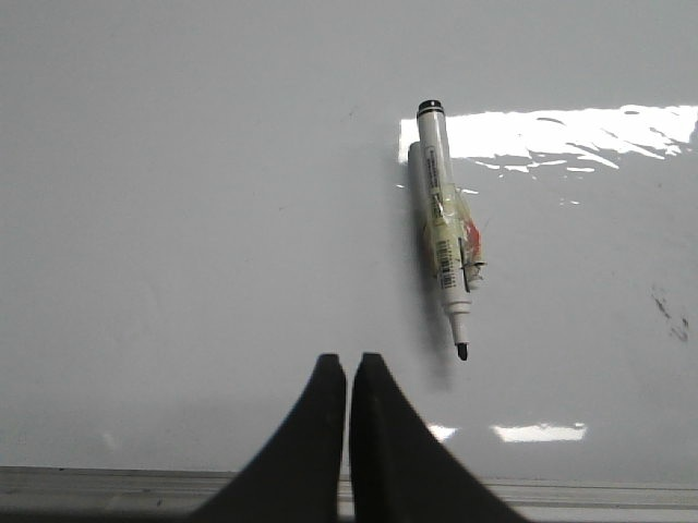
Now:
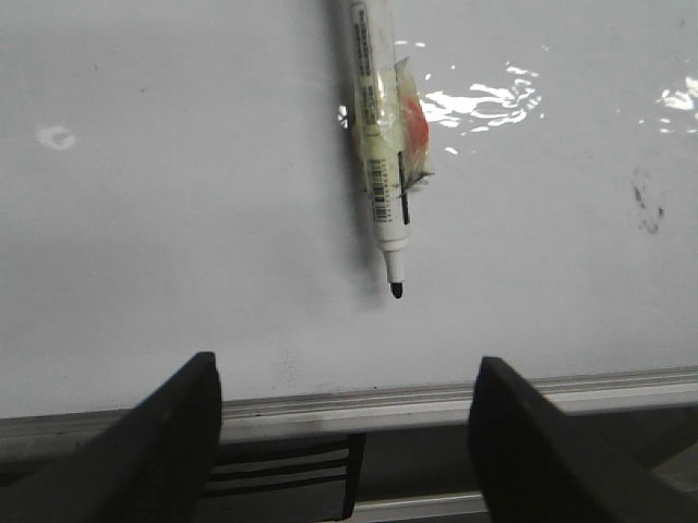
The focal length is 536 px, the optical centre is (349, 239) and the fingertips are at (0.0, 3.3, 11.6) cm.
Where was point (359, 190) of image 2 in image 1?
[430, 280]
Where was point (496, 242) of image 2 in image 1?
[546, 336]
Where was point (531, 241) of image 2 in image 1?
[575, 337]
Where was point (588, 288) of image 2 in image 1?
[636, 386]
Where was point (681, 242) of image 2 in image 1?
out of view
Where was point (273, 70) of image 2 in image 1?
[368, 199]
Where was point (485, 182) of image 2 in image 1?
[530, 286]
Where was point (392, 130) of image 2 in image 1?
[453, 221]
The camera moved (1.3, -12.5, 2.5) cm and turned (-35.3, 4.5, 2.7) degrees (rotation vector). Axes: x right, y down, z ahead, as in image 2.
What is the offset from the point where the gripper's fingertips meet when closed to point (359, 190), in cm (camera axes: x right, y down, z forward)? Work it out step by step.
In image 1: (430, 280)
Lens distortion: small
Without the rotation = (430, 280) rotated by (35.3, -4.5, -2.7) degrees = (389, -85)
Parallax in y = -85 - 190 = -275 px
Pixels from centre = -85 - 239 = -324 px
Depth = (focal length * move down - pixels from centre * move ahead) / parallax = (536 * (-12.5) - (-324) * 2.5) / (-275) = (-6700 - (-810)) / (-275) = -5890 / (-275) = 21.4 cm
Right of the camera = (x - centre x) * depth / focal length = (359 - 349) * 21.4 / 536 = 0.4 cm
Down from the camera = (y - centre y) * depth / focal length = (190 - 239) * 21.4 / 536 = -2.0 cm
From the fingertips = (right, down, depth) - fingertips = (0.4, -2.0, 21.4) - (0.0, 3.3, 11.6) = (0.4, -5.3, 9.8) cm
Between the fingers? no
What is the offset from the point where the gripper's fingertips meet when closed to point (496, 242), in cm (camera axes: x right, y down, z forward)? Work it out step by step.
In image 1: (546, 336)
Lens distortion: small
Without the rotation = (546, 336) rotated by (35.3, -4.5, -2.7) degrees = (510, -19)
Parallax in y = -19 - 242 = -261 px
Pixels from centre = -19 - 239 = -258 px
Depth = (focal length * move down - pixels from centre * move ahead) / parallax = (536 * (-12.5) - (-258) * 2.5) / (-261) = (-6700 - (-645)) / (-261) = -6055 / (-261) = 23.2 cm
Right of the camera = (x - centre x) * depth / focal length = (496 - 349) * 23.2 / 536 = 6.4 cm
Down from the camera = (y - centre y) * depth / focal length = (242 - 239) * 23.2 / 536 = 0.1 cm
From the fingertips = (right, down, depth) - fingertips = (6.4, 0.1, 23.2) - (0.0, 3.3, 11.6) = (6.4, -3.2, 11.6) cm
Between the fingers? no
